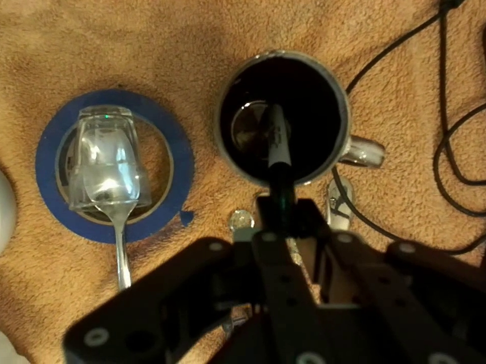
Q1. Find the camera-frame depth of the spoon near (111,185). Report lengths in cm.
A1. 22.3 cm, roughly.

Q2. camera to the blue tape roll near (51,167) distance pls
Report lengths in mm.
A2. The blue tape roll near (51,167) sits about 247 mm away.

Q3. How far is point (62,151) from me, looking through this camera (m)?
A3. It's roughly 0.247 m from the lens.

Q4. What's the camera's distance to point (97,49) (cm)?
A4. It's roughly 26.9 cm from the lens.

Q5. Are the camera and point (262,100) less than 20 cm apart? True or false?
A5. false

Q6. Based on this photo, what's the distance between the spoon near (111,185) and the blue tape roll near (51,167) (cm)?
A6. Approximately 5.7 cm.

